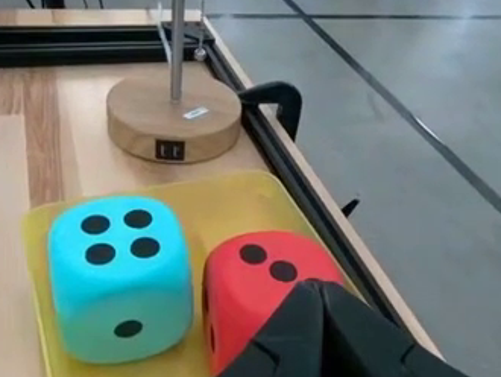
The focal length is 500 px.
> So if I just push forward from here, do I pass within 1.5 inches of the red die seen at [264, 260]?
nope
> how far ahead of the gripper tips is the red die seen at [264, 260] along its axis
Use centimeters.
17.7
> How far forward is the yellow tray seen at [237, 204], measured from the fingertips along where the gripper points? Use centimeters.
32.3
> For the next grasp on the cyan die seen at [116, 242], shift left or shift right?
left
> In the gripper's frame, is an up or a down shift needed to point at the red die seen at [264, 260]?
down
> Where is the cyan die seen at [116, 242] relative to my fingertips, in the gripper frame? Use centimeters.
left by 10.4, down by 6.3, forward by 17.4
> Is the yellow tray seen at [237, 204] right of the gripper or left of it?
left
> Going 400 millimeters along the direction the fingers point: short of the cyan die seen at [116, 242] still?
nope
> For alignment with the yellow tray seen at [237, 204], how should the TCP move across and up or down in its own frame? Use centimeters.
left by 4.3, down by 9.1
